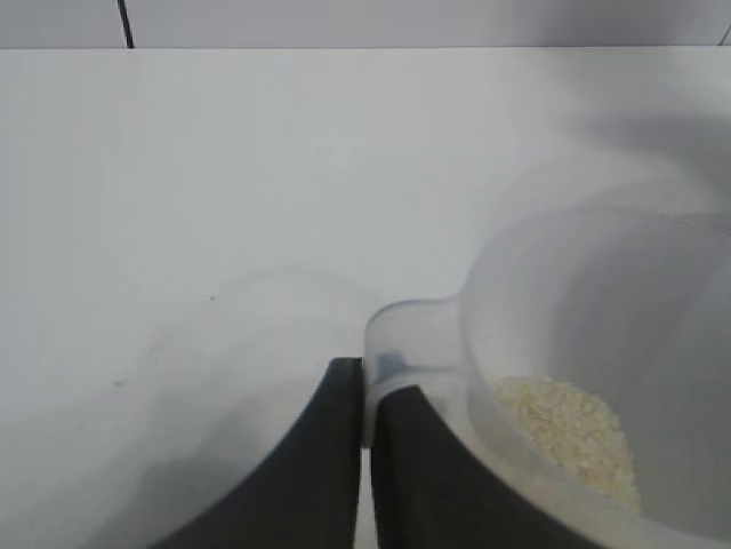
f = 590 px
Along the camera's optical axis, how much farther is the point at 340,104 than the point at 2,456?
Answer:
14.1 centimetres
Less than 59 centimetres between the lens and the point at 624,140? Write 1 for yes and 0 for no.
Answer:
1
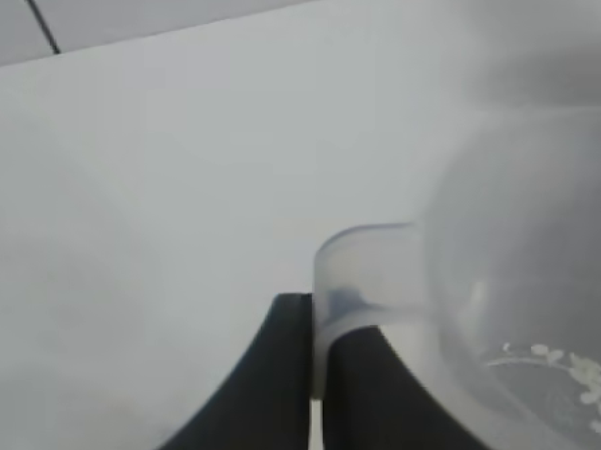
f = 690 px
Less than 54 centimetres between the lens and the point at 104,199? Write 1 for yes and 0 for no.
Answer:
1
